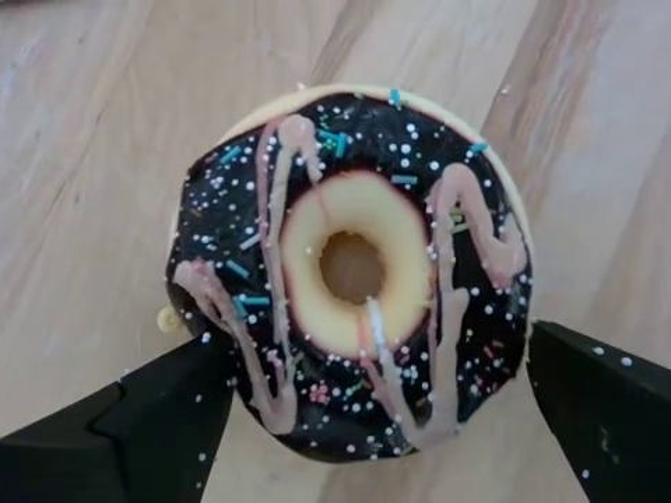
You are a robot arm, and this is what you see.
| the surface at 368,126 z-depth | 0.091 m |
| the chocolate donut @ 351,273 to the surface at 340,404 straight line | 0.028 m |
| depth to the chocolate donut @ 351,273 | 0.100 m |
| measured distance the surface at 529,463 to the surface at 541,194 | 0.073 m |
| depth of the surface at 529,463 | 0.121 m |
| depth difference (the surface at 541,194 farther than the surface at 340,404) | 0.035 m |
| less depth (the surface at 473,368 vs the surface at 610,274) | The surface at 473,368 |
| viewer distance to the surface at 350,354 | 0.091 m |
